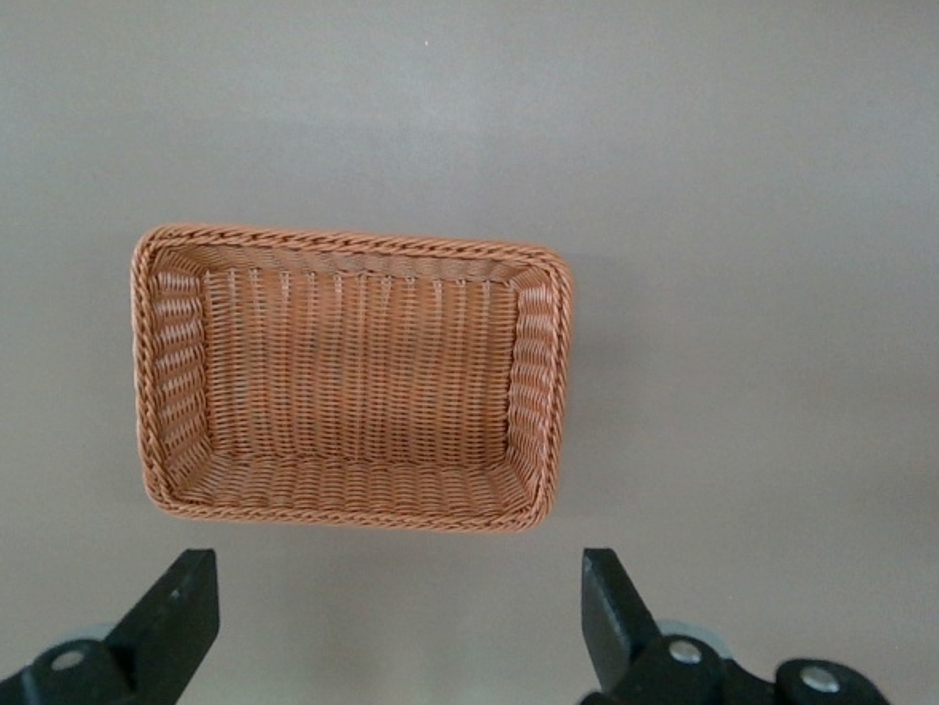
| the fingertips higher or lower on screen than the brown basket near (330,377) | lower |
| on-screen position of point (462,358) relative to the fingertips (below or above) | above |
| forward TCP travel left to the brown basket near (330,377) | 0.38 meters |
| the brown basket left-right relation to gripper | left |
